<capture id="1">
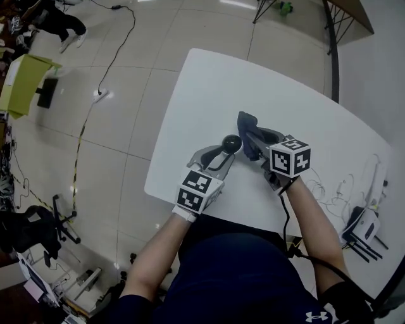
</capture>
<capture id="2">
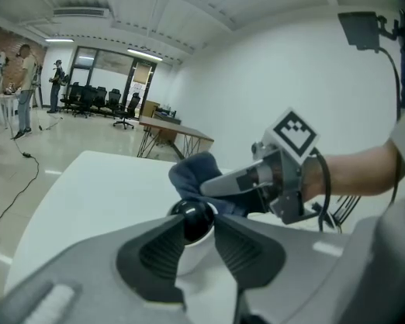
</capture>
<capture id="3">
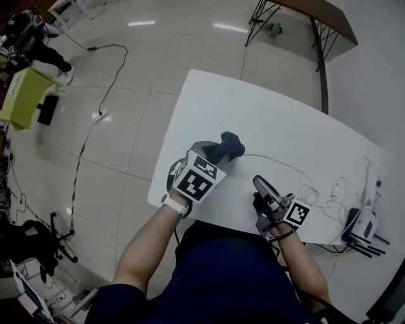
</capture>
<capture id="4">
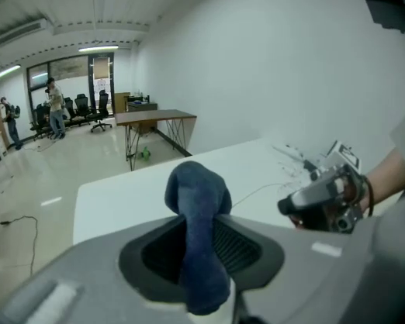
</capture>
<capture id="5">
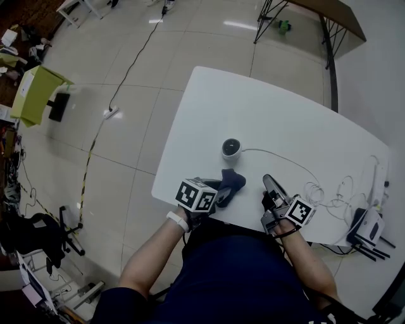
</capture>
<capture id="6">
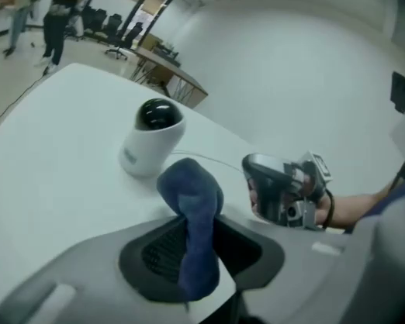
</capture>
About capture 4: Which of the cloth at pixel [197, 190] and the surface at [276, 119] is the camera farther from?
Looks like the surface at [276, 119].
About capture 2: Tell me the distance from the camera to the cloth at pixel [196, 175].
The cloth at pixel [196, 175] sits about 0.16 metres away.
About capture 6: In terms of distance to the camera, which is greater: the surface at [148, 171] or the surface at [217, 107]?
The more distant is the surface at [217, 107].
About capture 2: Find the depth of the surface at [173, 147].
Around 2.79 metres.
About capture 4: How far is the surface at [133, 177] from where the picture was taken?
Looks like 0.36 metres.
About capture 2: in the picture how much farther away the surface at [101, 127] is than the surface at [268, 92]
Around 1.37 metres, I think.
